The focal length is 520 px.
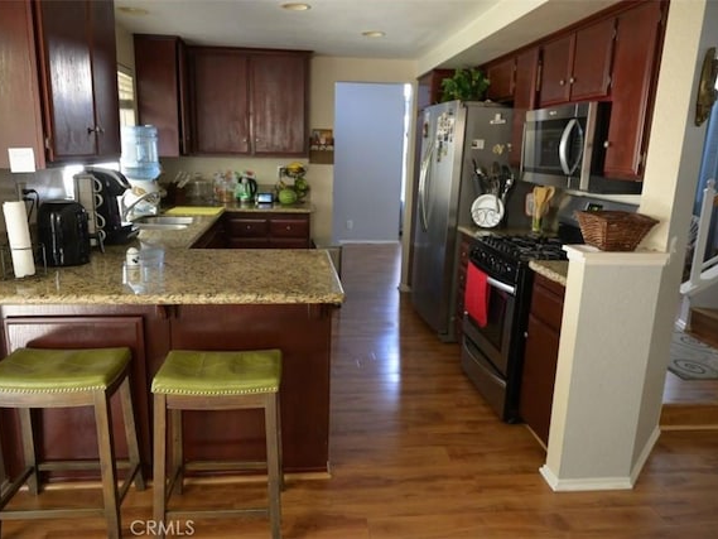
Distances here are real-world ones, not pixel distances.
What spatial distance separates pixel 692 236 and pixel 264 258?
425cm

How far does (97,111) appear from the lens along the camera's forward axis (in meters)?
2.32

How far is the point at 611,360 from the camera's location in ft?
7.42

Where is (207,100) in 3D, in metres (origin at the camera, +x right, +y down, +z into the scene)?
(-1.39, -1.55, 4.71)

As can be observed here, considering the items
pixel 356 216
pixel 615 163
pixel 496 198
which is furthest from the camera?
pixel 356 216

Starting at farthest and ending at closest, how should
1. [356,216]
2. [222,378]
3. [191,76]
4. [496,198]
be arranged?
[356,216] > [191,76] > [496,198] > [222,378]

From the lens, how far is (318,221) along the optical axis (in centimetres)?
541

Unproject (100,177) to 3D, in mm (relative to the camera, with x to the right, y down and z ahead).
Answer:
(-1320, -470, 2608)

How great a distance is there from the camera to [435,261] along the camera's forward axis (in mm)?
4109

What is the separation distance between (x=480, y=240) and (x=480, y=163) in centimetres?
78

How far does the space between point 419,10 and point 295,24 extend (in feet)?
3.14

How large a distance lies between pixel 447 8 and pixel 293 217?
2.28 meters

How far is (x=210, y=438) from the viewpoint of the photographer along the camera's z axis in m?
2.22

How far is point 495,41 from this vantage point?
328cm

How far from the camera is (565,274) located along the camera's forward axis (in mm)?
2364

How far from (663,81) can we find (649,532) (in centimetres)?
182

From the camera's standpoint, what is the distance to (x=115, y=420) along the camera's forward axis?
2150mm

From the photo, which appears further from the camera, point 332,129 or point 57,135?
point 332,129

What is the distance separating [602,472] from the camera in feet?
7.73

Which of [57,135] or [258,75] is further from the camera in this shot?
[258,75]

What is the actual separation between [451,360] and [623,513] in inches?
63.6

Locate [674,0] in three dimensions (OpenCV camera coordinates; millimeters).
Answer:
(1259, -1074, 2097)

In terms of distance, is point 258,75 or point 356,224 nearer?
point 258,75
